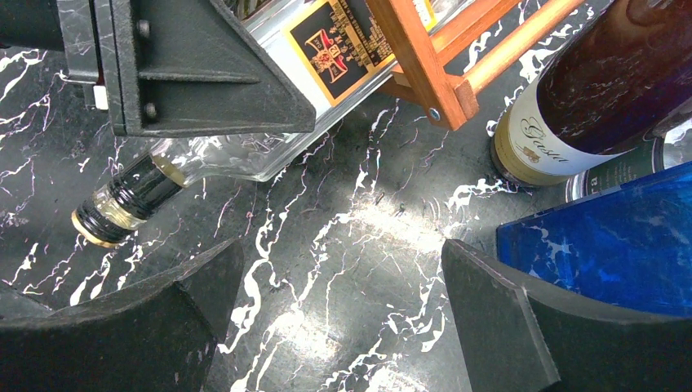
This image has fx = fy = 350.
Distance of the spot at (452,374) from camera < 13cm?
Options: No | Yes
No

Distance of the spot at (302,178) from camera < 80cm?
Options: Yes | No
Yes

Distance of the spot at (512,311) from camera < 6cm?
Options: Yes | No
No

